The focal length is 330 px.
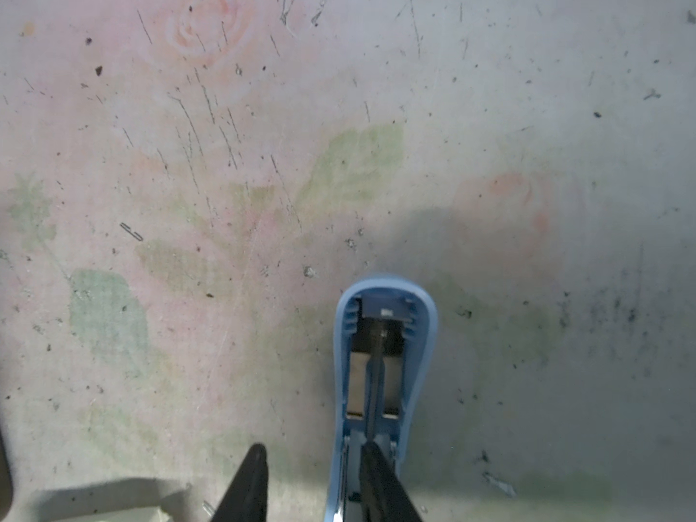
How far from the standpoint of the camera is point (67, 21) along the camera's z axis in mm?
143

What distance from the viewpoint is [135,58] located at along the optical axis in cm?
14.1

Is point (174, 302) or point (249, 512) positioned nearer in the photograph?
point (249, 512)

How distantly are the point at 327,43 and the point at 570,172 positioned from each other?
107mm

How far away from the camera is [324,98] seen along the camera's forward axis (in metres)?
0.139

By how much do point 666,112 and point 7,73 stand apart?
0.279 meters

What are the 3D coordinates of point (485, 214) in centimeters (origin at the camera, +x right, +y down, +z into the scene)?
(5.2, -1.6, 13.4)

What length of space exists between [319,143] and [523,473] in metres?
0.138

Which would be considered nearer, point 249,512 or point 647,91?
point 249,512

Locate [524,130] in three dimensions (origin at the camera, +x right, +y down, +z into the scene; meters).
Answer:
(0.067, -0.047, 0.138)

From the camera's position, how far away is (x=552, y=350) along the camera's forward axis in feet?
0.419

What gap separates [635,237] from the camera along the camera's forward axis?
13.3cm

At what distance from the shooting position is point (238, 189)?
0.134 metres

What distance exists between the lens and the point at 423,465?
122 mm

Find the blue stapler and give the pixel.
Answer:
(385,283)

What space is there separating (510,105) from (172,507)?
198mm

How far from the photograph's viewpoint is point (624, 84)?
0.140m

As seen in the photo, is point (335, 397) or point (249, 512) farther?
point (335, 397)
